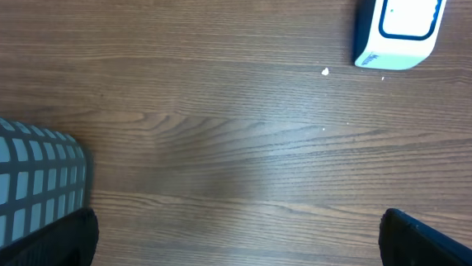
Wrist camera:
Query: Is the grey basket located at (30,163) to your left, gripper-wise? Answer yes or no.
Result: yes
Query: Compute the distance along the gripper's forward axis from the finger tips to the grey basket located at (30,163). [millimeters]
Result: 144
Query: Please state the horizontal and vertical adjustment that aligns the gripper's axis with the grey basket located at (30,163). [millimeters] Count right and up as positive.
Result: -197, -71
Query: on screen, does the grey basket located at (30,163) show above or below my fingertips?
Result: above
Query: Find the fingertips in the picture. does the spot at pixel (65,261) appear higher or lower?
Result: lower
